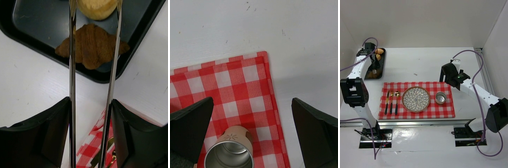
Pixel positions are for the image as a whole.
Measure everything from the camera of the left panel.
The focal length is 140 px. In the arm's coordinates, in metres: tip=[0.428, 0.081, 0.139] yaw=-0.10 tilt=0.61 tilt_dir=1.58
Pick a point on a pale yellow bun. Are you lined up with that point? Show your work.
Pale yellow bun: pixel (96, 8)
Spot straight below the gripper: (97, 79)
Offset right in the picture ≈ 0.001 m
Offset up in the picture ≈ 0.108 m
Picture right, in the arm's axes = (cos(yaw), sin(yaw)) = (cos(-0.10), sin(-0.10)) = (0.995, -0.100)
Picture up, in the arm's axes = (-sin(yaw), cos(yaw)) = (0.100, 0.995)
Move = offset right × picture right + offset up × picture up = 0.001 × (0.995, -0.100) + 0.108 × (0.100, 0.995) = (0.012, 0.107) m
Goal = tip + move = (0.428, 0.081) + (0.012, 0.107) = (0.440, 0.188) m
Distance to move = √(0.012² + 0.107²) = 0.108 m
Lined up (within 0.02 m)? 0.108 ≥ 0.02, so no
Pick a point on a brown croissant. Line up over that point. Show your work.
Brown croissant: pixel (92, 45)
Spot straight below the gripper: (97, 79)
Offset right in the picture ≈ -0.005 m
Offset up in the picture ≈ 0.059 m
Picture right, in the arm's axes = (cos(yaw), sin(yaw)) = (cos(-0.10), sin(-0.10)) = (0.995, -0.100)
Picture up, in the arm's axes = (-sin(yaw), cos(yaw)) = (0.100, 0.995)
Move = offset right × picture right + offset up × picture up = -0.005 × (0.995, -0.100) + 0.059 × (0.100, 0.995) = (0.001, 0.059) m
Goal = tip + move = (0.428, 0.081) + (0.001, 0.059) = (0.429, 0.140) m
Distance to move = √(0.001² + 0.059²) = 0.059 m
Lined up already (within 0.02 m)? 0.059 ≥ 0.02, so no
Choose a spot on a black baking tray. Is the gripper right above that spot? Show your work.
Black baking tray: pixel (26, 31)
Spot straight below the gripper: (97, 79)
Offset right in the picture ≈ -0.133 m
Offset up in the picture ≈ 0.083 m
Picture right, in the arm's axes = (cos(yaw), sin(yaw)) = (cos(-0.10), sin(-0.10)) = (0.995, -0.100)
Picture up, in the arm's axes = (-sin(yaw), cos(yaw)) = (0.100, 0.995)
Move = offset right × picture right + offset up × picture up = -0.133 × (0.995, -0.100) + 0.083 × (0.100, 0.995) = (-0.124, 0.096) m
Goal = tip + move = (0.428, 0.081) + (-0.124, 0.096) = (0.304, 0.177) m
Distance to move = √((-0.124)² + 0.096²) = 0.157 m
Lined up (within 0.02 m)? 0.157 ≥ 0.02, so no
